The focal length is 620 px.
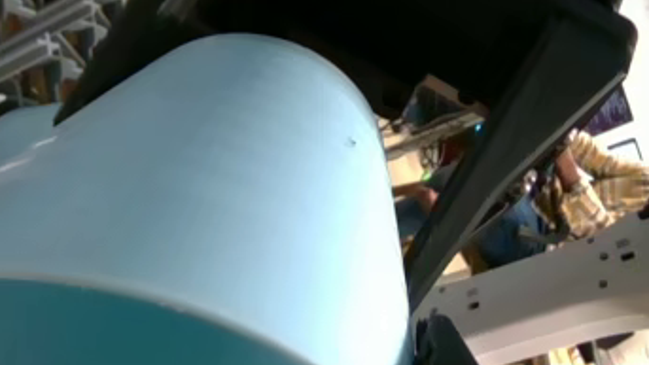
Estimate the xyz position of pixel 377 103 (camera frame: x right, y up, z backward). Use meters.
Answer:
(0.016, 0.023, -0.175)

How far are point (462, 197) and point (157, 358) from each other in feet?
0.208

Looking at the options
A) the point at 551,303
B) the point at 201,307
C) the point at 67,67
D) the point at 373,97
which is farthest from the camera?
the point at 67,67

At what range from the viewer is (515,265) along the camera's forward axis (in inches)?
16.01

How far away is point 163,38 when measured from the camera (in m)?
0.129

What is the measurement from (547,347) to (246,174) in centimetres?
36.3

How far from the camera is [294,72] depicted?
0.110 meters

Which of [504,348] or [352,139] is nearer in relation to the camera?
[352,139]

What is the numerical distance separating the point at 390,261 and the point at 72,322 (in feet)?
0.196

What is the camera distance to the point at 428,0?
0.147 meters

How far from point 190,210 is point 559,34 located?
97mm

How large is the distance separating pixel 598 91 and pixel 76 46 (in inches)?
17.49

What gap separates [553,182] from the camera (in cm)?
194.9

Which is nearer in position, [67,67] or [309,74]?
[309,74]

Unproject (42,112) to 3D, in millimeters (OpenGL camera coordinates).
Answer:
(-150, 39, -349)

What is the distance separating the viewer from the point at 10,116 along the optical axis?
0.351 meters

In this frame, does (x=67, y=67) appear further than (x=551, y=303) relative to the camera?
Yes

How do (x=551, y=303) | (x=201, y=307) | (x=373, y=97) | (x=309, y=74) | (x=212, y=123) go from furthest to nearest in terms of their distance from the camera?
1. (x=551, y=303)
2. (x=373, y=97)
3. (x=309, y=74)
4. (x=212, y=123)
5. (x=201, y=307)

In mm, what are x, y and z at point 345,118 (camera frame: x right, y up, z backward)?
(4, 11, -108)

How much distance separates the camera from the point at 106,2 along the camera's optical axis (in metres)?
0.514

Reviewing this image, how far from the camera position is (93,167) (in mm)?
72

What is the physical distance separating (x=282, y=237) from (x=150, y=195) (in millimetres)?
15

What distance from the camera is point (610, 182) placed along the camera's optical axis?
212.9 cm
